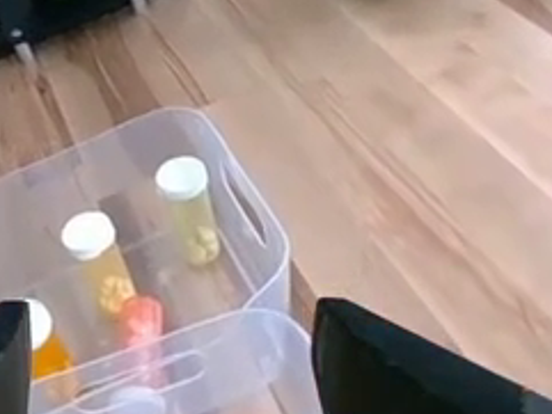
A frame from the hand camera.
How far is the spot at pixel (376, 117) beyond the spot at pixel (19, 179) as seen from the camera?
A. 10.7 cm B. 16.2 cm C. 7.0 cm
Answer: A.
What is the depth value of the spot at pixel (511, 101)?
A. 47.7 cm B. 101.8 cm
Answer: A.
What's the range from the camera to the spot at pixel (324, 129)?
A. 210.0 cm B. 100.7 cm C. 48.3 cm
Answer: C.
